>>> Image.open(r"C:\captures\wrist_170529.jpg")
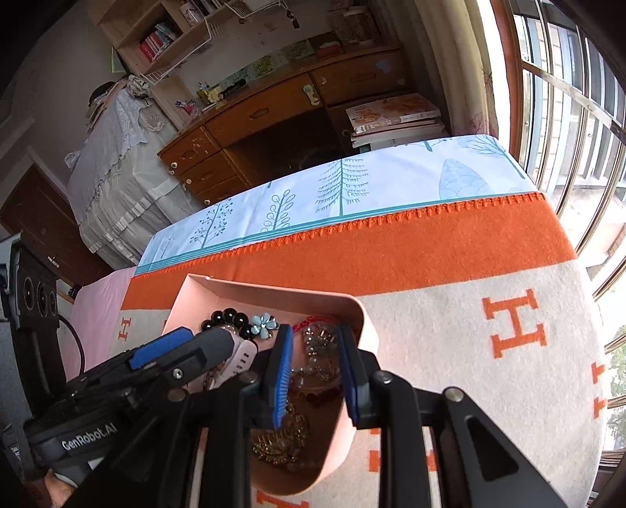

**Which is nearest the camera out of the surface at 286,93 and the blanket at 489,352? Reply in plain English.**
Closer: the blanket at 489,352

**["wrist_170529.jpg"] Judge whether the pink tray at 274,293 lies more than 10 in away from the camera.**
No.

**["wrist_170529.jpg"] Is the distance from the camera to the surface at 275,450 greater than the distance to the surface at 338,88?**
No.

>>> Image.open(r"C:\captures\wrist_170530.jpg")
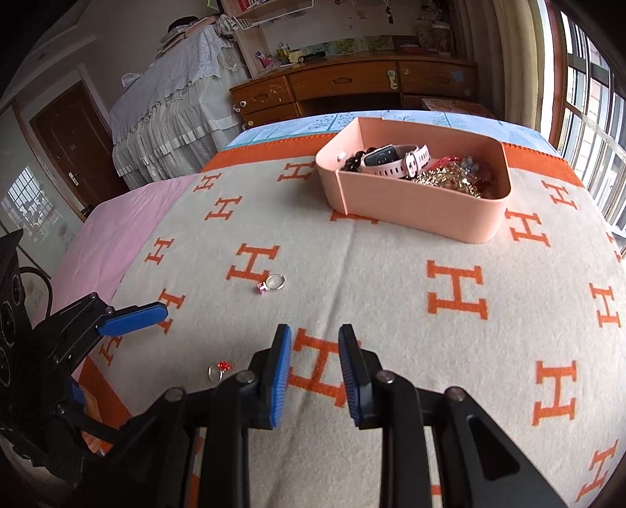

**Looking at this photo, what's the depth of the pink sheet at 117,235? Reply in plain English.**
The camera is 27.0 in from the pink sheet at 117,235.

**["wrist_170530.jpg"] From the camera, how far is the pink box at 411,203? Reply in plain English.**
Around 6.6 in.

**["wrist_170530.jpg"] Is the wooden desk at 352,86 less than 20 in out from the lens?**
No.

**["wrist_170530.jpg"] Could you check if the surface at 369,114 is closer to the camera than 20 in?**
Yes.

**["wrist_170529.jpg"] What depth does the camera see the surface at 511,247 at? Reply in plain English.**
It's roughly 5.5 in from the lens.

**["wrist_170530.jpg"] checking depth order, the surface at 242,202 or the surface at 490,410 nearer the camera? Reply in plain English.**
The nearer one is the surface at 490,410.

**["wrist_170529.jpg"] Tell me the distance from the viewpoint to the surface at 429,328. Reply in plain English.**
Somewhere near 5.7 in.

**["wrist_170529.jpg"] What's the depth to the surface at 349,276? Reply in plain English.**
It's roughly 7.6 in from the lens.

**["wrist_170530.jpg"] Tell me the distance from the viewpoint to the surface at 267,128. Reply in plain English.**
That's 17.7 in.

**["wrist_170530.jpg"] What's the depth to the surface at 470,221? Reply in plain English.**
Its depth is about 5.8 in.

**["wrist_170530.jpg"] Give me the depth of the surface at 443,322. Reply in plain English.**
About 5.4 in from the camera.

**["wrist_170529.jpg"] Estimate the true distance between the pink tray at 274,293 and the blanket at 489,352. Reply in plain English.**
6.0 in

